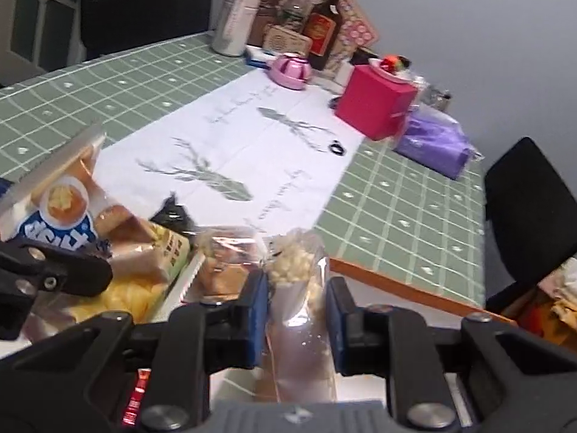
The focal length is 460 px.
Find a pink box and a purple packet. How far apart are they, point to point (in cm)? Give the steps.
Pink box: at (373, 102), depth: about 91.3 cm
Purple packet: at (437, 145), depth: about 89.3 cm
Offset in the image plane: about 15.5 cm
Depth offset = 91.3 - 89.3 = 2.0 cm
Straight-line distance = sqrt(offset in the image plane^2 + depth offset^2) = sqrt(15.5^2 + 2.0^2) = 15.6 cm
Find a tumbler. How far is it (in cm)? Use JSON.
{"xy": [239, 8], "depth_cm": 97.6}
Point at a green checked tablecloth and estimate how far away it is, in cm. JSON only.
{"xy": [112, 90], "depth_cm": 72.1}
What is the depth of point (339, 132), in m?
0.902
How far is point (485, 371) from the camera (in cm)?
6.9
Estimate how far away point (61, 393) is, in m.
0.057
